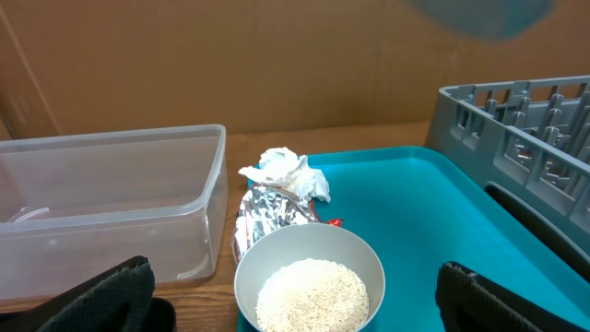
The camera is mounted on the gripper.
In this picture, how far from the camera is the spot at (442, 132)? No need to be exact.
around 47cm
How far does the camera sit from the spot at (468, 165)? No need to be exact.
around 41cm
Which one is less deep in the scene, the spot at (570, 197) or the spot at (171, 140)?
the spot at (570, 197)
From the camera's point of view, which is nearer: the spot at (255, 248) or the spot at (357, 184)?
the spot at (255, 248)
Looking at this photo, what's the depth of the spot at (206, 87)? No need to be exact.
around 58cm
If you stretched a string from the spot at (171, 140) straight to the spot at (442, 132), how long would it be? No need to be exact.
around 40cm
